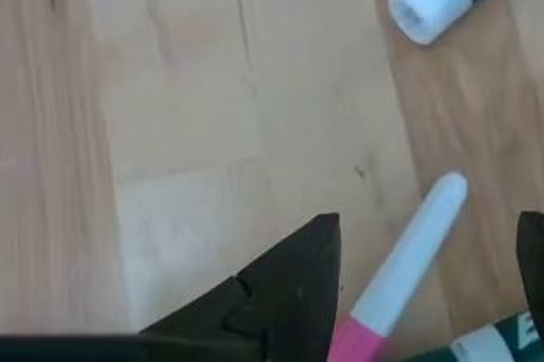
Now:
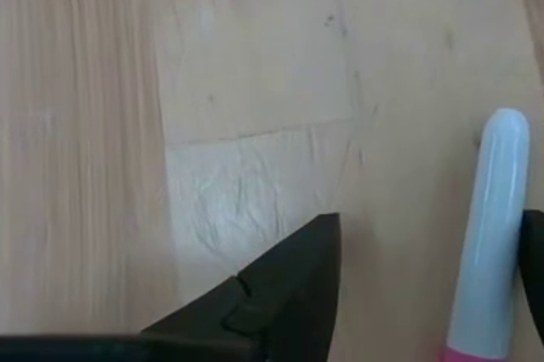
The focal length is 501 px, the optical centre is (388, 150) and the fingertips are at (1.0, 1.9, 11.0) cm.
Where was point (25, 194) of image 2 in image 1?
out of view
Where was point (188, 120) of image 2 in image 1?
[131, 161]
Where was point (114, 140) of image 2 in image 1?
[72, 181]
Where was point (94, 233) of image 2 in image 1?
[57, 255]
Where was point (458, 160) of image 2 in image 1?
[345, 184]
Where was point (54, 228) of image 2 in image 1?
[23, 253]
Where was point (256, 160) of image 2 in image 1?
[189, 191]
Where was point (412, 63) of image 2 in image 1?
[308, 113]
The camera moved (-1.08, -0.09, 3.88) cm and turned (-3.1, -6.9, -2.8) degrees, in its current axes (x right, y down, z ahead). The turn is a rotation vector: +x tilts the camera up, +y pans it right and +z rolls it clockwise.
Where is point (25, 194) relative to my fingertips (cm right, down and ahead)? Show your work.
Same point in image 1: out of view, so can't triangulate
Estimated depth ≈ 11.0 cm
Right of the camera = (x - centre x) * depth / focal length = (25 - 388) * 11.0 / 501 = -8.0 cm
Down from the camera = (y - centre y) * depth / focal length = (194 - 150) * 11.0 / 501 = 1.0 cm
From the fingertips = (right, down, depth) - fingertips = (-8.0, 1.0, 11.0) - (1.0, 1.9, 11.0) = (-9.0, -0.9, 0.0) cm
Is that point where the fingertips would close? no
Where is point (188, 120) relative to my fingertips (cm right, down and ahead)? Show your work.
Same point in image 1: (131, 161)
Lens distortion: small
With the camera's turn undone = (131, 161) rotated by (3.1, 6.9, 2.8) degrees = (203, 123)
Shift in x = 203 - 188 = 15 px
Pixels from centre = 203 - 388 = -185 px
Depth = (focal length * move right - pixels from centre * move ahead) / shift = (501 * (-1.08) - (-185) * 3.88) / 15 = (-541.08 - (-717.8)) / 15 = 176.72 / 15 = 11.8 cm
Right of the camera = (x - centre x) * depth / focal length = (188 - 388) * 11.8 / 501 = -4.7 cm
Down from the camera = (y - centre y) * depth / focal length = (120 - 150) * 11.8 / 501 = -0.7 cm
From the fingertips = (right, down, depth) - fingertips = (-4.7, -0.7, 11.8) - (1.0, 1.9, 11.0) = (-5.7, -2.6, 0.8) cm
Is that point where the fingertips would close? no
